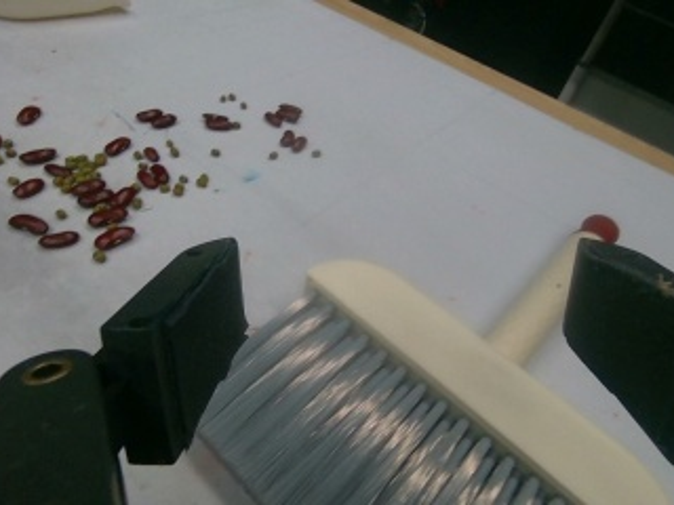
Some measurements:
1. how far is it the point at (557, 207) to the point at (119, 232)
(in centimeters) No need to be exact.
26 cm
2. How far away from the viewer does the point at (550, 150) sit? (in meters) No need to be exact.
0.35 m
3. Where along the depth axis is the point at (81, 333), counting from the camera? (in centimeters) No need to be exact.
18 cm
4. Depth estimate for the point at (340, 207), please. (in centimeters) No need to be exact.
26 cm
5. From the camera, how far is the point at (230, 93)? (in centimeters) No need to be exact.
33 cm
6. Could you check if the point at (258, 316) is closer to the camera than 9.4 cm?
no
